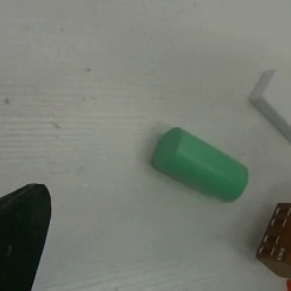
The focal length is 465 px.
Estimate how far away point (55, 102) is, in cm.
27.1
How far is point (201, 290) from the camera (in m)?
0.32
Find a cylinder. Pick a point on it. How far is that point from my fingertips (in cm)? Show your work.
Where the fingertips would meet: pixel (183, 216), depth ~ 14.8 cm
Cylinder: pixel (200, 163), depth ~ 29.4 cm
Forward = object depth - fingertip depth = 29.4 - 14.8 = 14.6 cm
Right of the fingertips ~ 0.2 cm
Down from the fingertips ~ -1.0 cm
Distance = sqrt(forward**2 + right**2 + down**2) = sqrt(14.6**2 + 0.2**2 + (-1.0)**2) = 14.6 cm
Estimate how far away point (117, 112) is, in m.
0.29
